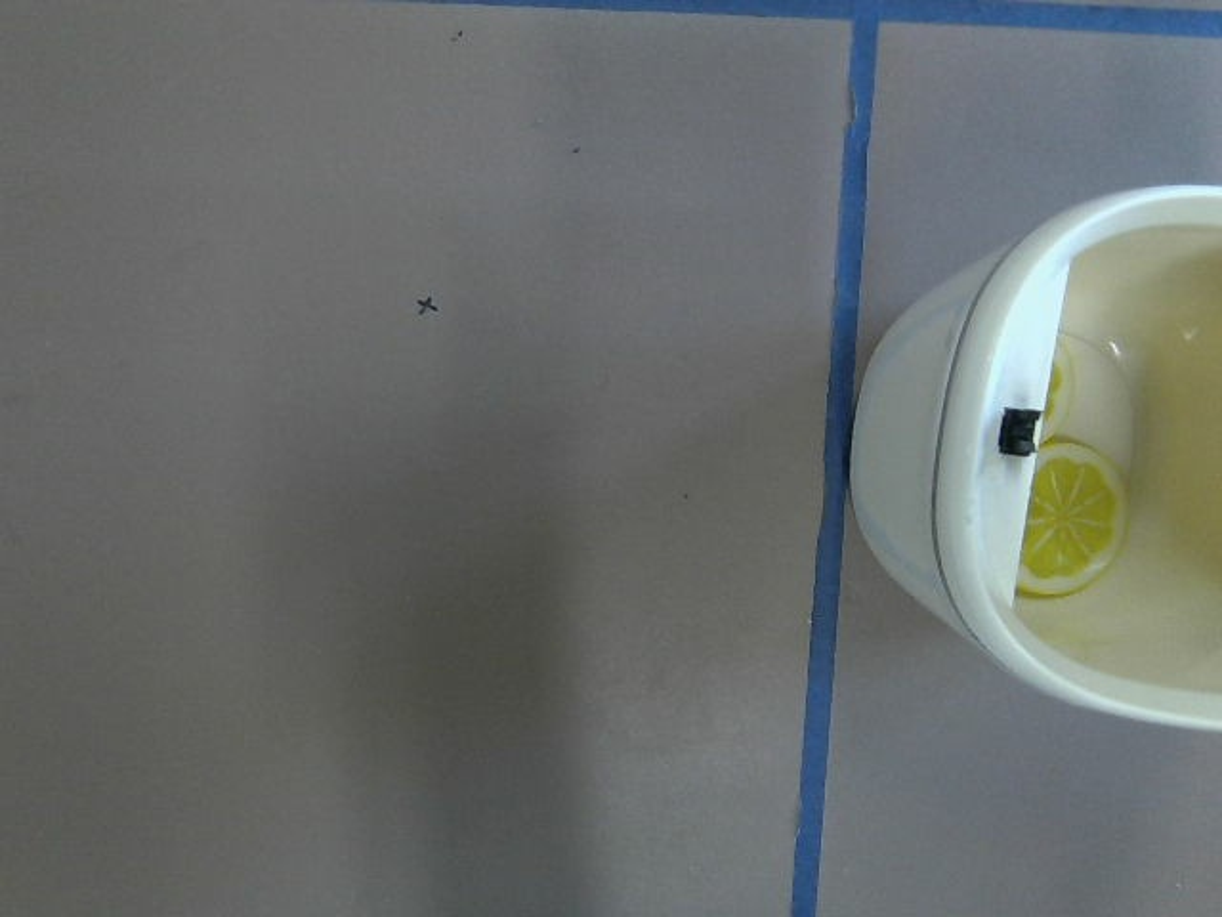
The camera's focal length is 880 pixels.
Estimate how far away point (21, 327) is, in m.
0.357
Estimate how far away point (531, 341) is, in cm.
35.4
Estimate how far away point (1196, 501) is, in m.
0.322
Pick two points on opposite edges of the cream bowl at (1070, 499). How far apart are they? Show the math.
Physical size ≈ 11.3 cm
Edges: (1035, 230), (1035, 686)
Apparent size = 686 - 230 = 456 px
